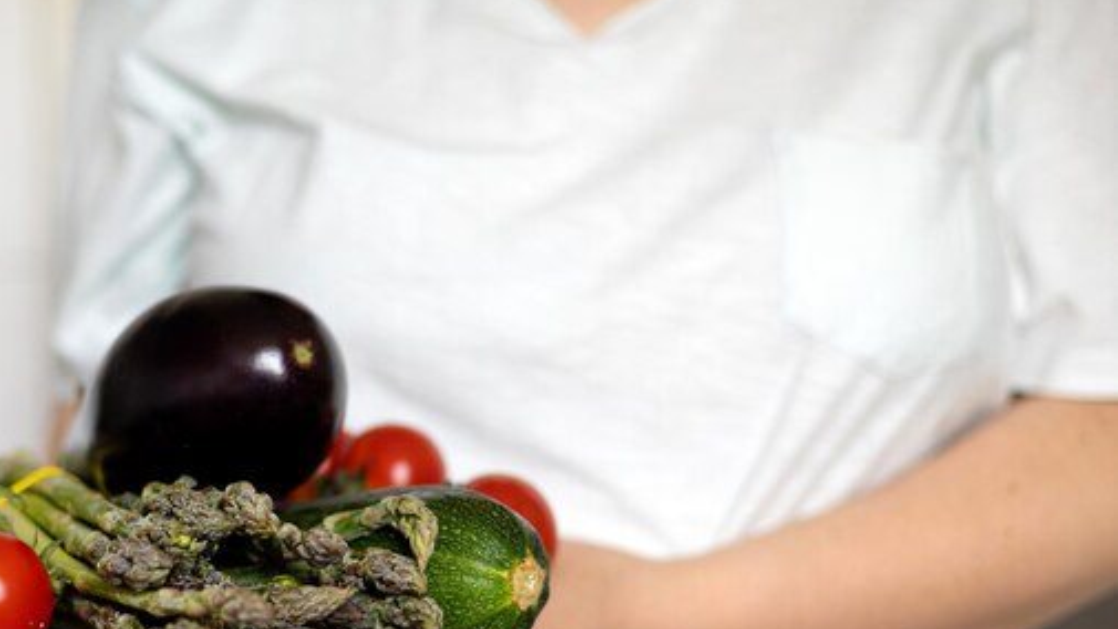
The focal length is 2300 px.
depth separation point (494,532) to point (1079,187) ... 26cm
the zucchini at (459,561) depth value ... 78cm
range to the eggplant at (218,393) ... 86cm
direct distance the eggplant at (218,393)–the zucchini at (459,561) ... 13cm
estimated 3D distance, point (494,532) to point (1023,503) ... 34cm
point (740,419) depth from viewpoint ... 105cm
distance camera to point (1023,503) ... 103cm
